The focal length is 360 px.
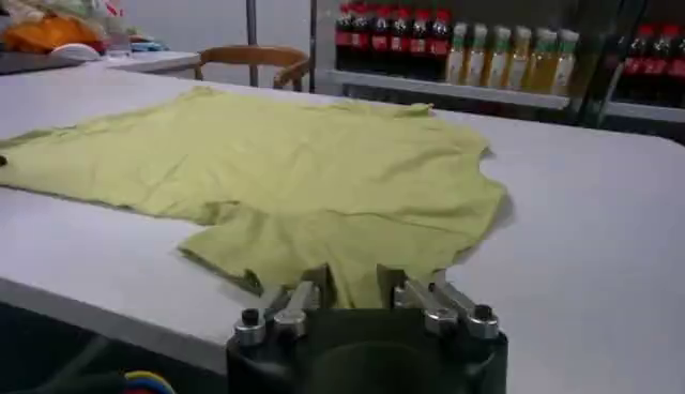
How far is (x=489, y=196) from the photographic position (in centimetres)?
34.0

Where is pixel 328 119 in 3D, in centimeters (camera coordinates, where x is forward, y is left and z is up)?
(56.0, 2.9, 13.3)

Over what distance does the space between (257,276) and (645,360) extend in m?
0.227

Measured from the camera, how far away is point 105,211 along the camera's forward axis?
0.967ft

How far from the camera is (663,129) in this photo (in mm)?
1311

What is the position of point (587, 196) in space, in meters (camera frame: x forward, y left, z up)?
(0.374, -0.256, 0.008)

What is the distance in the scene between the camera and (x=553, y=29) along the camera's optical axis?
1.423 m

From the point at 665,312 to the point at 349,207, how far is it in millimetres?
232

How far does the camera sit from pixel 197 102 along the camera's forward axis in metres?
0.605

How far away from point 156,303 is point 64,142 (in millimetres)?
329

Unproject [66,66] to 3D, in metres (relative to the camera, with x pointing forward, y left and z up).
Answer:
(0.834, 0.666, 0.325)

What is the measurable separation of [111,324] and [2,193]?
0.215m

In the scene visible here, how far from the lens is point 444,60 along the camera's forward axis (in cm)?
130.8

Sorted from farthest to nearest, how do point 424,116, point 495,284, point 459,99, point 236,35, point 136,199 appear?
point 236,35 → point 459,99 → point 424,116 → point 136,199 → point 495,284

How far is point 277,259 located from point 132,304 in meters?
0.090

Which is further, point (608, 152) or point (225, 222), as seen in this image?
point (608, 152)

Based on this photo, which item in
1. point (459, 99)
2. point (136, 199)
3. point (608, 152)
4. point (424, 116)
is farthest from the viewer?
point (459, 99)

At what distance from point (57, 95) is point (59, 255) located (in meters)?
0.526

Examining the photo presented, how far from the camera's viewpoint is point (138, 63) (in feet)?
3.152

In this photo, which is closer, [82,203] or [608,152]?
[82,203]

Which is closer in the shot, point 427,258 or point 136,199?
point 427,258

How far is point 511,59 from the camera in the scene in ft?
4.041

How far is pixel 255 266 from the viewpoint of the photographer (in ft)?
0.777
